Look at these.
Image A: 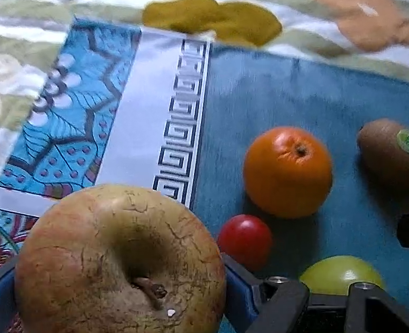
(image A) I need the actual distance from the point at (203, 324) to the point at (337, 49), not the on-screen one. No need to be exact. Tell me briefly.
Somewhere around 0.70 m.

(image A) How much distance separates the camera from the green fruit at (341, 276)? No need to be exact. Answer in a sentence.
The green fruit at (341, 276) sits about 0.18 m away.

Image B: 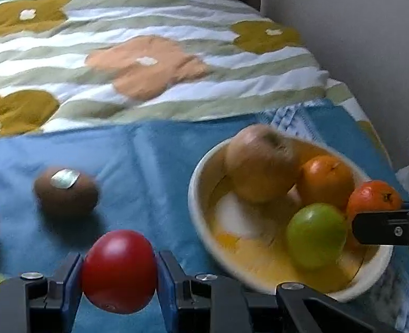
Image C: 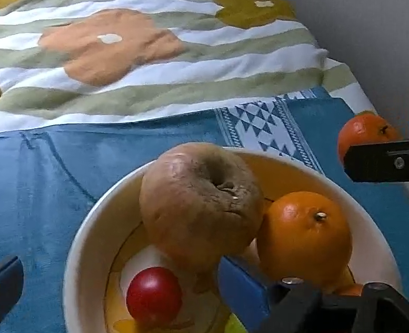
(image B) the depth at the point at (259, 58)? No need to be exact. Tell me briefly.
Close to 1.01 m.

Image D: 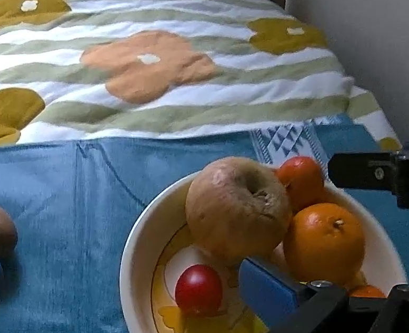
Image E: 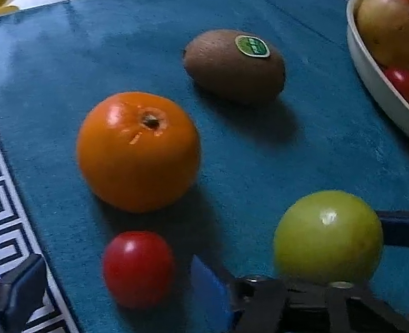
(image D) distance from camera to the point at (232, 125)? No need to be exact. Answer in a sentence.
The depth is 0.71 m.

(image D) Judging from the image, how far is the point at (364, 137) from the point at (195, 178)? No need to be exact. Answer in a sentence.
I'd say 0.24 m.

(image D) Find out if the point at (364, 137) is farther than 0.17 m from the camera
Yes.

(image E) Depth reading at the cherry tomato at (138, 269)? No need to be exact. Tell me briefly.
Close to 0.16 m.

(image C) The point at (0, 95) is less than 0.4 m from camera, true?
No.

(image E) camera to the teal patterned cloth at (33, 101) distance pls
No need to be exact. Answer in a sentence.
It's 0.20 m away.

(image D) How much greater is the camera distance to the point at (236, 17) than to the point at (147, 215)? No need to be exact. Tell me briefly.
0.80 m more distance.

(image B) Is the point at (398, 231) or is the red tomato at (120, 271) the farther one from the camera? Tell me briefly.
Probably the point at (398, 231).

